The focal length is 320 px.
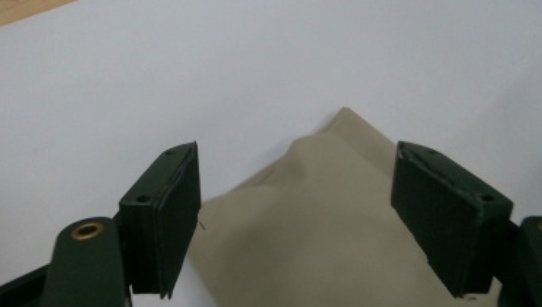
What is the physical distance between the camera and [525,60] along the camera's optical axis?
0.878ft

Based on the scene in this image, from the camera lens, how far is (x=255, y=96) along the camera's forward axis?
235 mm

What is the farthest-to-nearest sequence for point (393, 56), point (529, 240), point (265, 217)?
point (393, 56) → point (265, 217) → point (529, 240)

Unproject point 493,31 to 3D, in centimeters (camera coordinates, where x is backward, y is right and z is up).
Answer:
(-29.0, 20.4, 11.2)

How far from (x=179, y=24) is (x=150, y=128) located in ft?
0.40

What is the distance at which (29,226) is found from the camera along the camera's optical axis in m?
0.17

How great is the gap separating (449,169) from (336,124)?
13.6 centimetres

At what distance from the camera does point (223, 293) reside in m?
0.16

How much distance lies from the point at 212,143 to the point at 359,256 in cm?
11.3

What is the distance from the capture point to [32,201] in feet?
0.60

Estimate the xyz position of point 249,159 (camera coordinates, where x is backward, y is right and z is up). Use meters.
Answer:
(-0.204, -0.014, -0.004)

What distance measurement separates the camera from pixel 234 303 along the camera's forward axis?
0.510ft

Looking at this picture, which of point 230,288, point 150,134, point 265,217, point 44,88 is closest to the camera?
point 230,288

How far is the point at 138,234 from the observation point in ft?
0.23

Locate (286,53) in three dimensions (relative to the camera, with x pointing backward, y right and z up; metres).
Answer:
(-0.263, 0.013, 0.084)

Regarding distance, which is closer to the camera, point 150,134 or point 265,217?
point 265,217

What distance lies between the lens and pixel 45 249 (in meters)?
0.17

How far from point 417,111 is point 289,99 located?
0.308ft

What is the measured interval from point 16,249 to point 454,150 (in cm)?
26.9

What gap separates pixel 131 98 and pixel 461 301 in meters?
0.24

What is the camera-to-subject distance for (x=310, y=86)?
242mm

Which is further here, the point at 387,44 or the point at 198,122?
the point at 387,44

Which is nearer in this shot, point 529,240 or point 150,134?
point 529,240
